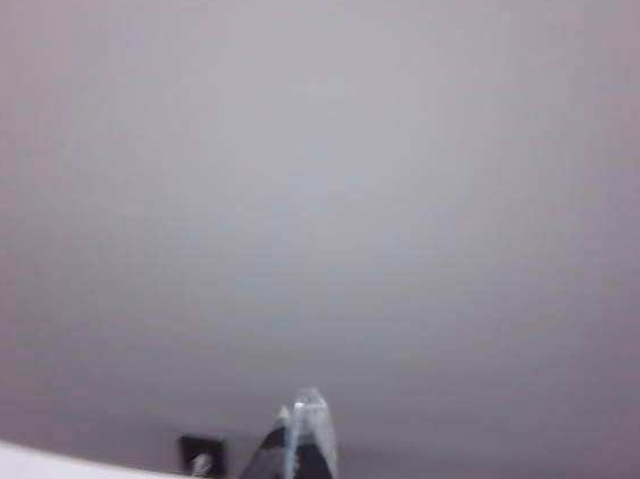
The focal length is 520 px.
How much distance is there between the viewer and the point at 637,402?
0.770 meters

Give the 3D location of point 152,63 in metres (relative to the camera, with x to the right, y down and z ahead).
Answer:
(-0.235, -0.248, 0.737)

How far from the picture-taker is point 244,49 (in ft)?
2.297

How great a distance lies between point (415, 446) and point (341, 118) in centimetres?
56.4

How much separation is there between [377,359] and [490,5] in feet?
1.762

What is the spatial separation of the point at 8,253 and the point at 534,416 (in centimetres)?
91.5

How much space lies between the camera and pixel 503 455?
2.812ft

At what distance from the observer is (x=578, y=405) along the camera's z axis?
79.3cm

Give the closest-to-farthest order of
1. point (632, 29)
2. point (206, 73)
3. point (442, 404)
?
1. point (632, 29)
2. point (206, 73)
3. point (442, 404)

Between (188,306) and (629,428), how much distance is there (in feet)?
2.357

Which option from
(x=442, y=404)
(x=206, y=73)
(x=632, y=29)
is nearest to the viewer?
(x=632, y=29)

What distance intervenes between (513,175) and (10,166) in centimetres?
77.4

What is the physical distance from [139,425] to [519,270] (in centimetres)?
74.9

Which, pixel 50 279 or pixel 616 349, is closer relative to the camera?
pixel 616 349

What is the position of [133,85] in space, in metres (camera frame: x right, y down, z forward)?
(-0.268, -0.223, 0.756)

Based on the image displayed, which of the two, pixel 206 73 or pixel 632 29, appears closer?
pixel 632 29

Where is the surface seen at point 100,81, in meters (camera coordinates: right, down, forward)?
(-0.320, -0.230, 0.766)

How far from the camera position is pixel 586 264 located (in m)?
0.706

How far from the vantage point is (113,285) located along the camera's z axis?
0.897 meters

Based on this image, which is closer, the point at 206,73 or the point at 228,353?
the point at 206,73

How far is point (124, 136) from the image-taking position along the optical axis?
0.790 metres

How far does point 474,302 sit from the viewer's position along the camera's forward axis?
0.765 meters

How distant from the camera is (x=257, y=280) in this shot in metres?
0.833
